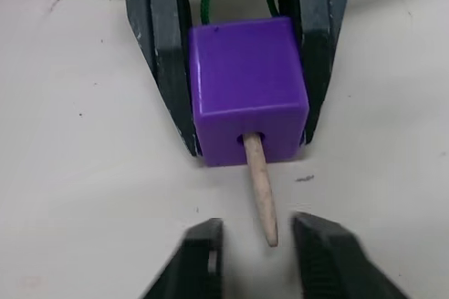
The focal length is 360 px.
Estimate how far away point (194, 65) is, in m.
0.09
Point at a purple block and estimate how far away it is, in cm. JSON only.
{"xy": [248, 89], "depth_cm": 9.1}
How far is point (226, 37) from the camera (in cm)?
9.5
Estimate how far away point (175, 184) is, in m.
0.11
